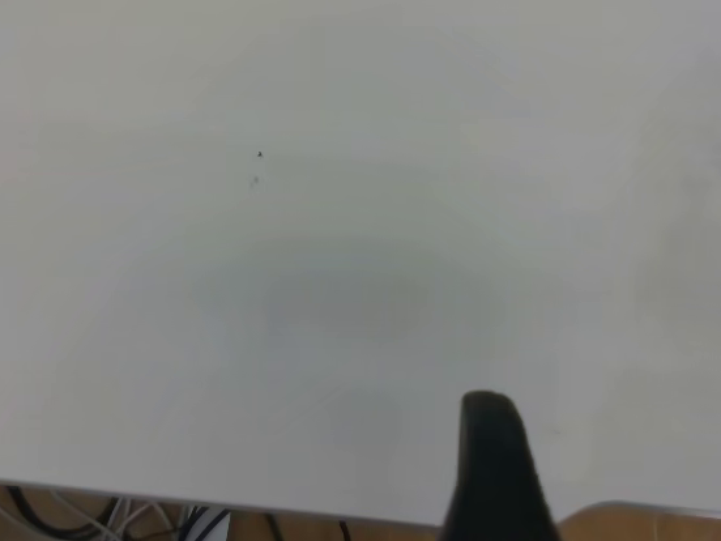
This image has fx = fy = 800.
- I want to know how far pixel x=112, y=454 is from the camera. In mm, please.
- 466 mm
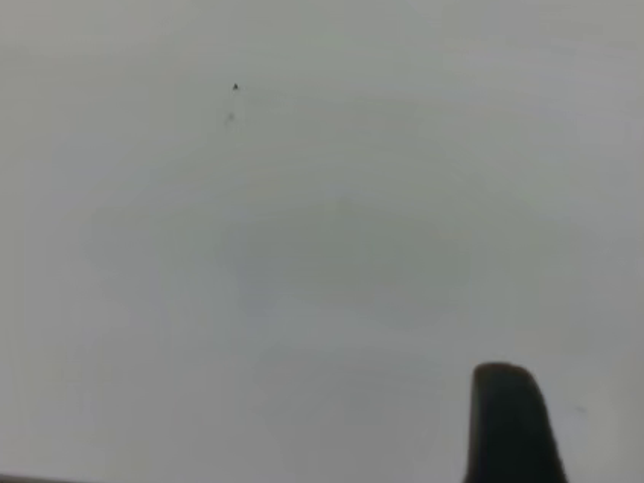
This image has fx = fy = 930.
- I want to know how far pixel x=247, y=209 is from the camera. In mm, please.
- 522 mm
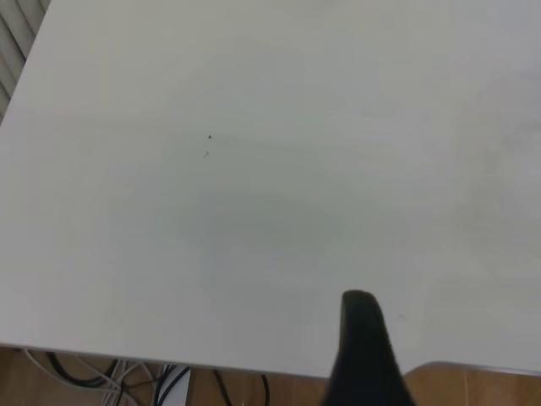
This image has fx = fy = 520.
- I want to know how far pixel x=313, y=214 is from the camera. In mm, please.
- 518 mm
